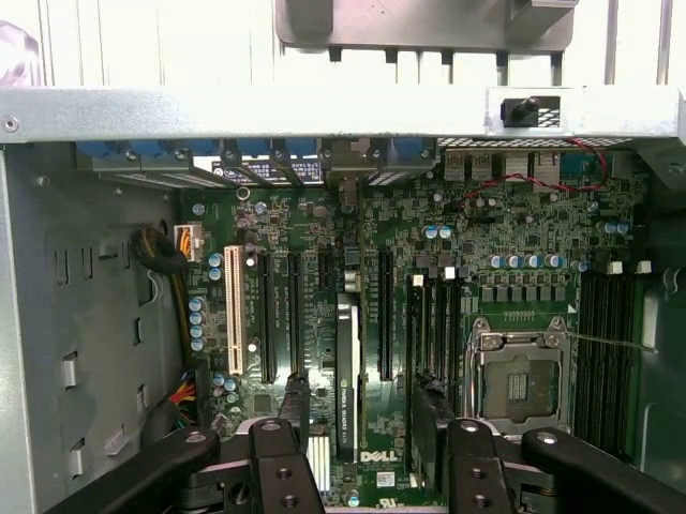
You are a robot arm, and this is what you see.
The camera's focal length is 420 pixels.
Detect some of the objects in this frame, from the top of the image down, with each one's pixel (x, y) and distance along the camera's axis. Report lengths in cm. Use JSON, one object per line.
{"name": "gray plastic part", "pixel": [465, 25], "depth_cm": 29.1}
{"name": "black cable bundle", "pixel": [149, 245], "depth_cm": 22.4}
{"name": "black RAM slot", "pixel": [265, 267], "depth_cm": 28.2}
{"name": "beige PCI slot", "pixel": [234, 272], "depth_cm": 27.6}
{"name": "black RAM slot", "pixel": [452, 291], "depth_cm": 29.0}
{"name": "gray plastic part", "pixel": [487, 292], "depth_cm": 29.0}
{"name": "black RAM slot", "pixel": [413, 293], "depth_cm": 28.3}
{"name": "green motherboard", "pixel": [478, 295], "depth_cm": 29.4}
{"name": "black RAM slot", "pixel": [296, 297], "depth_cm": 29.1}
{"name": "black RAM slot", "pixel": [386, 302], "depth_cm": 29.2}
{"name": "gray plastic part", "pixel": [86, 342], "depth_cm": 18.4}
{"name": "black RAM slot", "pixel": [440, 342], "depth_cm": 29.5}
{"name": "black RAM slot", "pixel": [426, 351], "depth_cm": 29.6}

